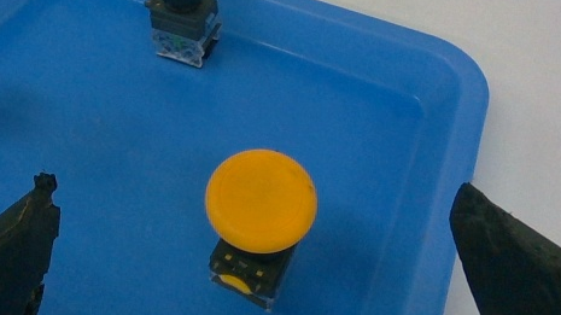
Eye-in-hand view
Suppose the shallow blue tray seen at (369,100) gets flicked horizontally so it leaves the picture as soon as possible. Does it go right or left?

right

Turning the photo upside down by flipping it top to bottom, on which side would the shallow blue tray seen at (369,100) appear, right or left?

right

